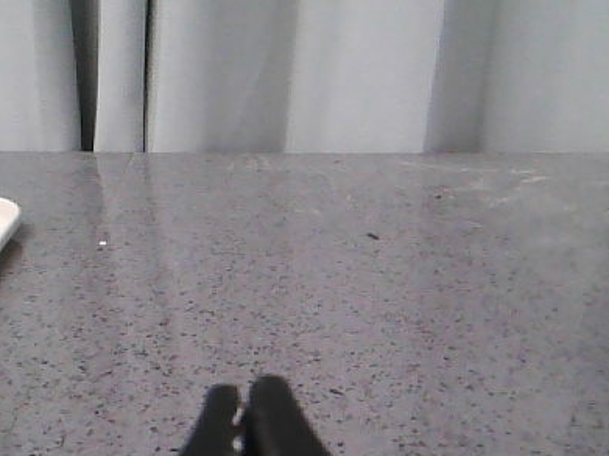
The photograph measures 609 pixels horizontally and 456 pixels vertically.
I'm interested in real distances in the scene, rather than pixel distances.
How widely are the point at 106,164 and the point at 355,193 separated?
0.642 feet

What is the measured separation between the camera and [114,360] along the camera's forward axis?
12.56 inches

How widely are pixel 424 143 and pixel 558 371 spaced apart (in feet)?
1.138

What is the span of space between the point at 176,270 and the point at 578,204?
285mm

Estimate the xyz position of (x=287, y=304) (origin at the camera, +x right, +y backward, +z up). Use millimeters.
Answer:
(-8, -376, -37)

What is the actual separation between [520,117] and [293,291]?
0.355 m

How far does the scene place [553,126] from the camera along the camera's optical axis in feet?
2.184

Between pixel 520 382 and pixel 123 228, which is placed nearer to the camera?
pixel 520 382

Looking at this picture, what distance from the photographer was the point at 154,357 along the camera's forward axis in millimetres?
323

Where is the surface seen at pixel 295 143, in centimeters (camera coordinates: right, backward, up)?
(-0.8, -65.5, 7.2)

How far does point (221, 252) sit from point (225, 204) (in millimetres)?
82

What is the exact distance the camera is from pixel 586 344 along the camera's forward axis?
0.353m

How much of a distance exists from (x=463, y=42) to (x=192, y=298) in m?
0.363

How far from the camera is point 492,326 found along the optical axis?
36.5 centimetres

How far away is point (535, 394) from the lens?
0.312 metres

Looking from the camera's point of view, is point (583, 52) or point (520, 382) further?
point (583, 52)

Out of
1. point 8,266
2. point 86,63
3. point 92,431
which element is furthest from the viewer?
point 86,63

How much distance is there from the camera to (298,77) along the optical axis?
2.087 feet

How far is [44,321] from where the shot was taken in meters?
0.347

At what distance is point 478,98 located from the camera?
2.167 feet

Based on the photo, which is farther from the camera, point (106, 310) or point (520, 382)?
point (106, 310)

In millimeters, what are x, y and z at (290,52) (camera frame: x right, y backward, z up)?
(-12, -628, 144)

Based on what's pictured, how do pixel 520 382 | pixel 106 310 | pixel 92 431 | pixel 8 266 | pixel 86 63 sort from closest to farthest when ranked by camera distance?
pixel 92 431, pixel 520 382, pixel 106 310, pixel 8 266, pixel 86 63
